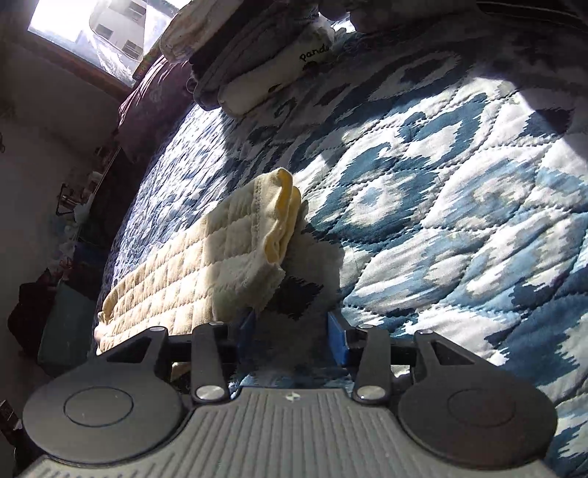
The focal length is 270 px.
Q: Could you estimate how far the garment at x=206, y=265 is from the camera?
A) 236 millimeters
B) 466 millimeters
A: A) 236 millimeters
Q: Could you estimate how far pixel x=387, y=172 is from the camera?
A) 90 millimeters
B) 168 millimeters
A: B) 168 millimeters
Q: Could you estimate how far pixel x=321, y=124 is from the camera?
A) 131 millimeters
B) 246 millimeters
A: B) 246 millimeters
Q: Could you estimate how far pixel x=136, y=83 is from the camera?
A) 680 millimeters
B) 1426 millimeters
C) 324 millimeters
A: B) 1426 millimeters
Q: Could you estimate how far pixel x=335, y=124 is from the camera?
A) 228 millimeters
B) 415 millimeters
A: A) 228 millimeters
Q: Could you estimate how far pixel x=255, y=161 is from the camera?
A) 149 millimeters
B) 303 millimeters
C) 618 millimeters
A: B) 303 millimeters
